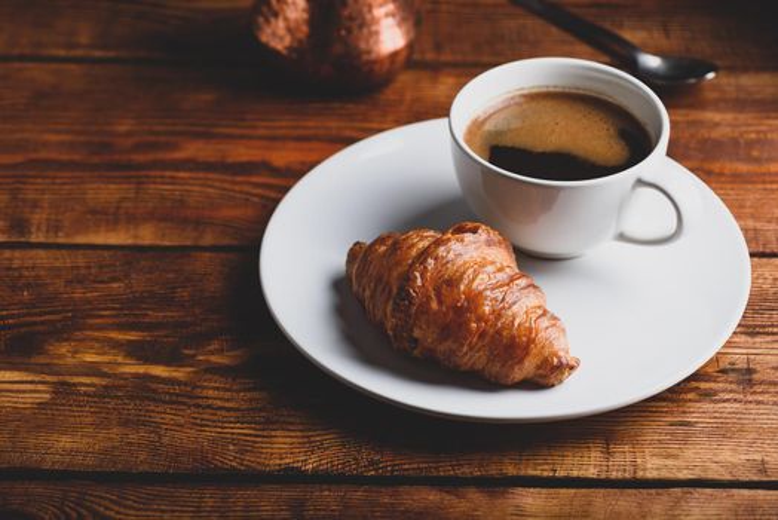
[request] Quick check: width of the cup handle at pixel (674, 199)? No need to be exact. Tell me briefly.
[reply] 3 cm
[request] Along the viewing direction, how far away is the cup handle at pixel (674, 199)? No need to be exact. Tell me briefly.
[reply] I'd estimate 67 cm.
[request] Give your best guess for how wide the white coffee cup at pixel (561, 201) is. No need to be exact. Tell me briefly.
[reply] Maybe 9 cm.
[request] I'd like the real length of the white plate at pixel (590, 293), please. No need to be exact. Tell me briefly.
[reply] I'd say 22 cm.
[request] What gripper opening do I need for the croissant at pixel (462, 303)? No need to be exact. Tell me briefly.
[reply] I'd estimate 6 cm.
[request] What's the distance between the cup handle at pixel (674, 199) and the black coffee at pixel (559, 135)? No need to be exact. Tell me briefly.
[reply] It comes to 7 cm.
